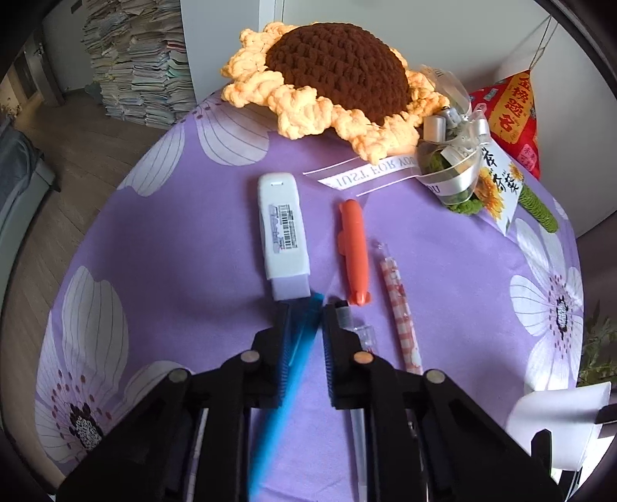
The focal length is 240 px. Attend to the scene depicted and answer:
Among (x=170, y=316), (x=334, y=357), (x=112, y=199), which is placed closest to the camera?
(x=334, y=357)

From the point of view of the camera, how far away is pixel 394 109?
149 mm

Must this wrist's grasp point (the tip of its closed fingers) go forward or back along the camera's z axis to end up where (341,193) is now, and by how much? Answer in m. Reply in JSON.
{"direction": "forward", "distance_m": 0.027}

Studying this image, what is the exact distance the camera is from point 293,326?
0.119 m

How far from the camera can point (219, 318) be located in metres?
0.119

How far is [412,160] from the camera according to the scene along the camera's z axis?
155 mm

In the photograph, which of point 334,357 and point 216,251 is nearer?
point 334,357

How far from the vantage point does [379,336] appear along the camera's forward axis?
126 millimetres

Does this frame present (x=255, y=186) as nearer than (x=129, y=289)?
No

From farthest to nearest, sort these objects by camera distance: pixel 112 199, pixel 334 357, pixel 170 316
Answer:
1. pixel 112 199
2. pixel 170 316
3. pixel 334 357

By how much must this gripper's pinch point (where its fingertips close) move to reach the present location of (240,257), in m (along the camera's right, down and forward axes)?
(-0.040, -0.032, 0.003)

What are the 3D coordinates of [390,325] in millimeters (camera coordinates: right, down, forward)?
(47, 43, 129)

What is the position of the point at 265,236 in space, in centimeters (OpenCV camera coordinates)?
(-2.4, -0.9, 12.4)

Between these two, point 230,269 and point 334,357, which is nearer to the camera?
point 334,357

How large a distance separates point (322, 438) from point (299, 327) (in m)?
0.066

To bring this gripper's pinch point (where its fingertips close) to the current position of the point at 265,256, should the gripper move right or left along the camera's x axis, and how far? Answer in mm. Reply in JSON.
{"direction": "left", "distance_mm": 24}

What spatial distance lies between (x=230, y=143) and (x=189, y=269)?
0.105m

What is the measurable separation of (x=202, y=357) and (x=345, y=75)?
19.7 centimetres

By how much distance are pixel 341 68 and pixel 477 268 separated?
0.179m

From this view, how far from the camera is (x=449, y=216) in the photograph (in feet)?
0.540

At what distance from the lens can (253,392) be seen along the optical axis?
0.213 feet

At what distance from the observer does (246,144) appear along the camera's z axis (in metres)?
0.168

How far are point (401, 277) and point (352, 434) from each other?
100 mm

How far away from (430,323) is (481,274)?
0.067 m

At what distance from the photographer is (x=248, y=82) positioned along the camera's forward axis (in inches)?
4.90

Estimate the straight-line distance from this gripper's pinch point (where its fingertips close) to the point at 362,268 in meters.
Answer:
0.039

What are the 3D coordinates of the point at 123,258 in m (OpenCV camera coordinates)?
(-0.124, 0.004, 0.122)
